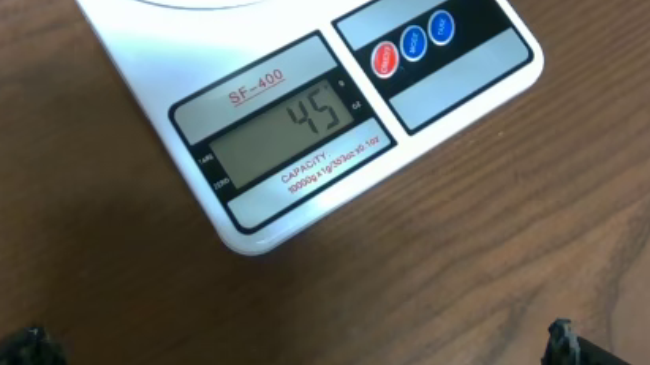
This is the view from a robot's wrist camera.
Operator: Is the display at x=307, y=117 skinnier than 3.5 cm?
Robot: yes
Operator: Down or up in the picture: which way must the display go to end up at the white digital scale at x=313, y=56?
Robot: up
